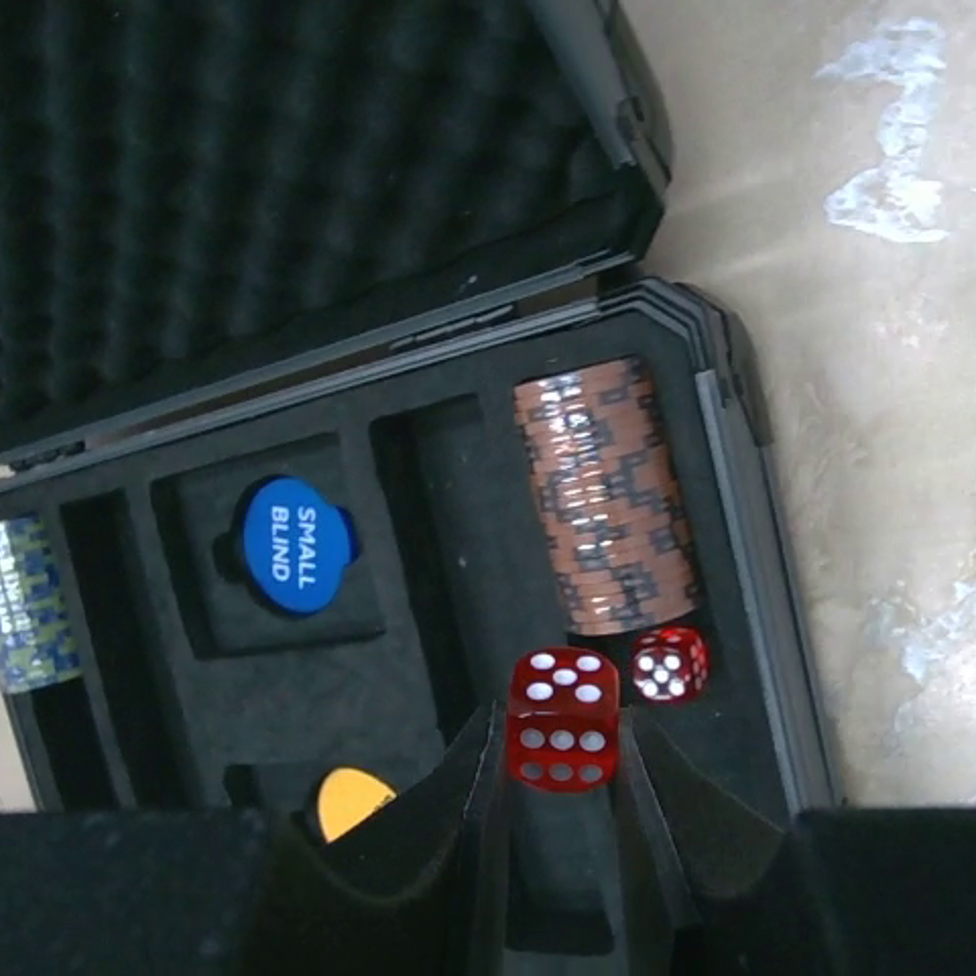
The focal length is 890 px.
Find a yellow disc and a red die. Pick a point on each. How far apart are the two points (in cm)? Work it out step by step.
Yellow disc: pixel (356, 791), depth ~ 31.9 cm
Red die: pixel (560, 730), depth ~ 13.8 cm
Offset in the image plane ~ 10.5 cm
Depth offset = 31.9 - 13.8 = 18.1 cm
Total distance = sqrt(offset in the image plane**2 + depth offset**2) = sqrt(10.5**2 + 18.1**2) = 20.9 cm
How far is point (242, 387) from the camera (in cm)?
28.4
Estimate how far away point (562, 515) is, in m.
0.229
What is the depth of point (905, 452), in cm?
25.5
